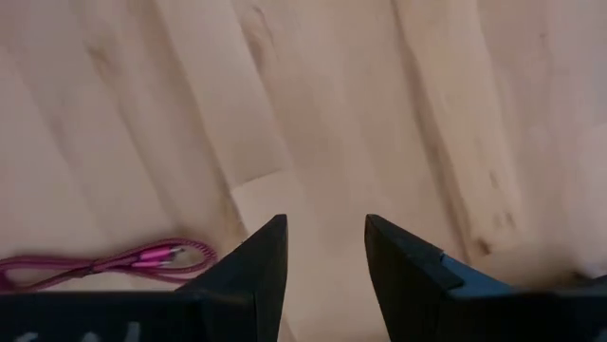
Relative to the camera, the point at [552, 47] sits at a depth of 8 in.
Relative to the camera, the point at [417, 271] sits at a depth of 3 in.
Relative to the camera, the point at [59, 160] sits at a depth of 8 in.
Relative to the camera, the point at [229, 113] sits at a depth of 8 in.
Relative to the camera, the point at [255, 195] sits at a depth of 8 in.
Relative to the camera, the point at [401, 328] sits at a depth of 3 in.
